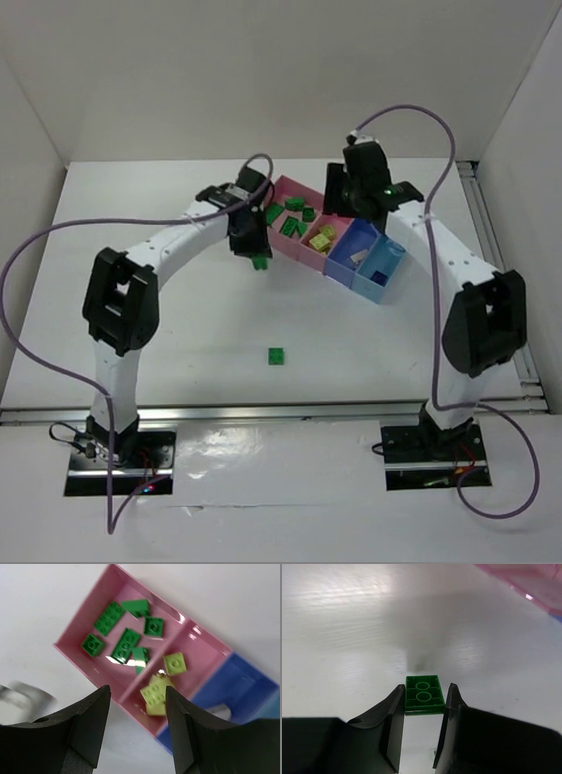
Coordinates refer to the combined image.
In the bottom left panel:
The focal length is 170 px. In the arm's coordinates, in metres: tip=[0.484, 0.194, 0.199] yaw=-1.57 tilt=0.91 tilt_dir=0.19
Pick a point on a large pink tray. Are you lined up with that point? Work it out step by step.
Large pink tray: pixel (103, 599)
Spot straight below the gripper: (159, 681)
Error right in the picture ≈ -0.103 m
Error up in the picture ≈ 0.144 m
Picture right, in the arm's axes = (cos(yaw), sin(yaw)) = (cos(-1.57), sin(-1.57)) = (0.001, -1.000)
Picture up, in the arm's axes = (-sin(yaw), cos(yaw)) = (1.000, 0.001)
Move = error right × picture right + error up × picture up = -0.103 × (0.001, -1.000) + 0.144 × (1.000, 0.001) = (0.144, 0.103) m
New position = tip + move = (0.484, 0.194) + (0.144, 0.103) = (0.628, 0.297) m
Length of the move = √(0.144² + 0.103²) = 0.177 m
Lined up (within 0.02 m)? 0.177 ≥ 0.02, so no
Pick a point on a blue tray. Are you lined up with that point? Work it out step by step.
Blue tray: pixel (245, 686)
Spot straight below the gripper: (159, 681)
Error right in the picture ≈ 0.136 m
Error up in the picture ≈ -0.010 m
Picture right, in the arm's axes = (cos(yaw), sin(yaw)) = (cos(-1.57), sin(-1.57)) = (0.001, -1.000)
Picture up, in the arm's axes = (-sin(yaw), cos(yaw)) = (1.000, 0.001)
Move = error right × picture right + error up × picture up = 0.136 × (0.001, -1.000) + (-0.010) × (1.000, 0.001) = (-0.010, -0.136) m
New position = tip + move = (0.484, 0.194) + (-0.010, -0.136) = (0.474, 0.058) m
Length of the move = √((-0.010)² + (-0.136)²) = 0.136 m
Lined up (within 0.02 m)? 0.136 ≥ 0.02, so no
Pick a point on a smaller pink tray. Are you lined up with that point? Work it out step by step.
Smaller pink tray: pixel (201, 651)
Spot straight below the gripper: (159, 681)
Error right in the picture ≈ 0.066 m
Error up in the picture ≈ 0.050 m
Picture right, in the arm's axes = (cos(yaw), sin(yaw)) = (cos(-1.57), sin(-1.57)) = (0.001, -1.000)
Picture up, in the arm's axes = (-sin(yaw), cos(yaw)) = (1.000, 0.001)
Move = error right × picture right + error up × picture up = 0.066 × (0.001, -1.000) + 0.050 × (1.000, 0.001) = (0.050, -0.066) m
New position = tip + move = (0.484, 0.194) + (0.050, -0.066) = (0.534, 0.128) m
Length of the move = √(0.050² + (-0.066)²) = 0.083 m
Lined up (within 0.02 m)? 0.083 ≥ 0.02, so no
